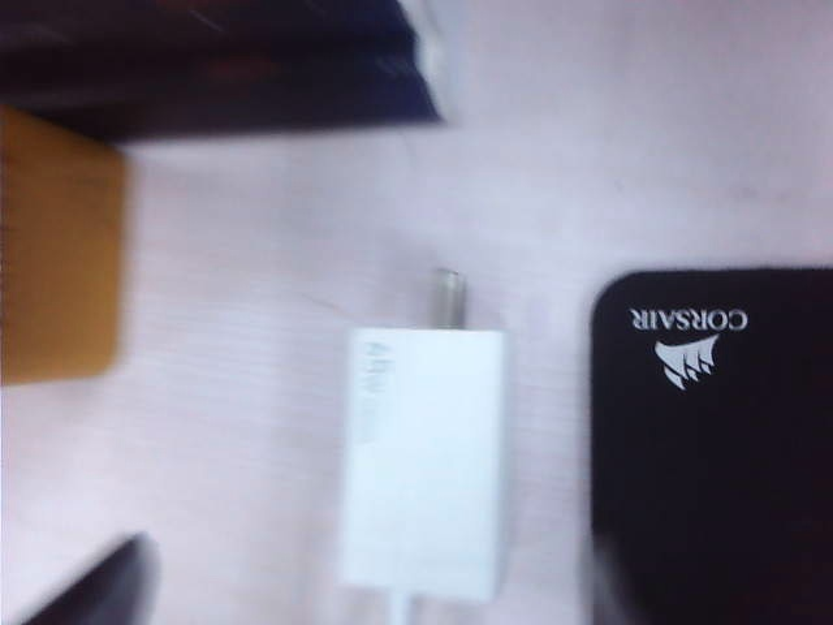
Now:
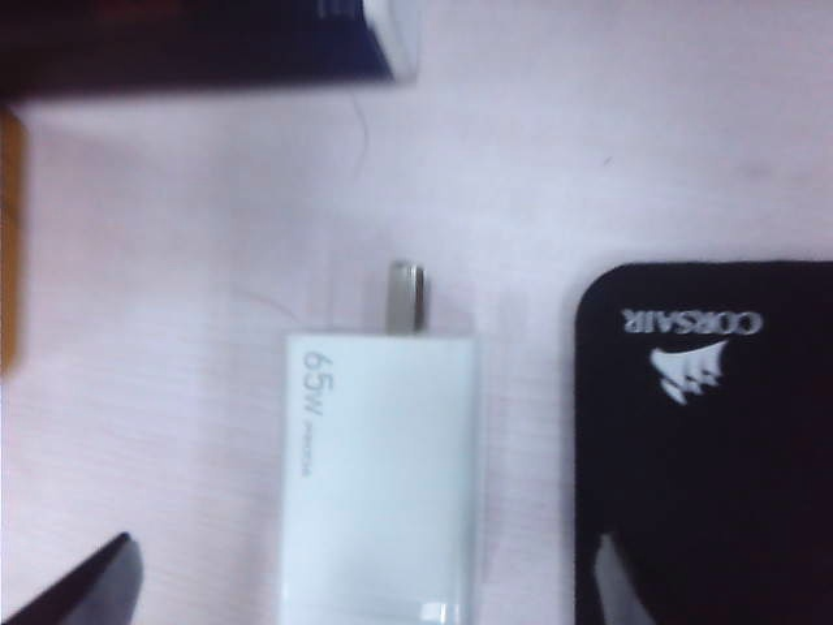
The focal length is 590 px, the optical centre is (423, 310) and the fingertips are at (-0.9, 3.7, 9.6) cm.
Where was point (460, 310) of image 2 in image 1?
[492, 311]
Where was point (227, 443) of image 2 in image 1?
[294, 426]
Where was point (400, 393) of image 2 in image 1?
[445, 375]
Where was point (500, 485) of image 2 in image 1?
[527, 463]
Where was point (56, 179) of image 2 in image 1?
[150, 205]
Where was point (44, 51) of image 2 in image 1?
[153, 101]
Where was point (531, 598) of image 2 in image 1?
[552, 560]
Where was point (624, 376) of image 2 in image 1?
[632, 368]
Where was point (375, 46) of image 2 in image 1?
[426, 95]
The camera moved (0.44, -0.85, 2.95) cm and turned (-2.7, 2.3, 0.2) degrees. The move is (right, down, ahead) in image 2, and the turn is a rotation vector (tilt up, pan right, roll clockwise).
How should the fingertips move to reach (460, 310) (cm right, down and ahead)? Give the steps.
In image 1: (492, 311)
Lens distortion: small
With the camera's turn undone = (492, 311) rotated by (2.7, -2.3, -0.2) degrees = (468, 283)
Parallax in y = 283 - 310 = -27 px
Pixels from centre = 283 - 310 = -27 px
Depth = (focal length · move down - pixels from centre · move ahead) / parallax = (590 · (-0.85) - (-27) · 2.95) / (-27) = (-501.5 - (-79.65)) / (-27) = -421.85 / (-27) = 15.6 cm
Right of the camera = (x - centre x) · depth / focal length = (460 - 423) · 15.6 / 590 = 1.0 cm
Down from the camera = (y - centre y) · depth / focal length = (310 - 310) · 15.6 / 590 = 0.0 cm
Offset = (right, down, depth) - fingertips = (1.0, 0.0, 15.6) - (-0.9, 3.7, 9.6) = (1.9, -3.7, 6.0) cm
If I closed now, would that point be between the fingertips? no
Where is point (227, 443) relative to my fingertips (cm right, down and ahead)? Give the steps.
In image 1: (294, 426)
Lens distortion: small
With the camera's turn undone = (294, 426) rotated by (2.7, -2.3, -0.2) degrees = (270, 399)
Parallax in y = 399 - 443 = -44 px
Pixels from centre = 399 - 310 = 89 px
Depth = (focal length · move down - pixels from centre · move ahead) / parallax = (590 · (-0.85) - 89 · 2.95) / (-44) = (-501.5 - 262.55) / (-44) = -764.05 / (-44) = 17.4 cm
Right of the camera = (x - centre x) · depth / focal length = (227 - 423) · 17.4 / 590 = -5.8 cm
Down from the camera = (y - centre y) · depth / focal length = (443 - 310) · 17.4 / 590 = 3.9 cm
Offset = (right, down, depth) - fingertips = (-5.8, 3.9, 17.4) - (-0.9, 3.7, 9.6) = (-4.9, 0.2, 7.8) cm
If I closed now, would that point be between the fingertips? no
